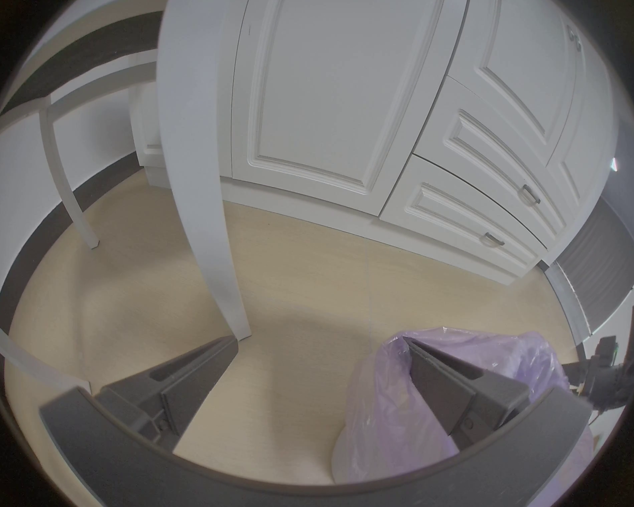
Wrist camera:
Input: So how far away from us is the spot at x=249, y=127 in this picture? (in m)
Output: 0.317 m
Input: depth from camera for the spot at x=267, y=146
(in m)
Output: 0.347 m
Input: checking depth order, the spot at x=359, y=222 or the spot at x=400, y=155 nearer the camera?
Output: the spot at x=400, y=155
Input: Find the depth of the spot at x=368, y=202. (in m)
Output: 0.414 m
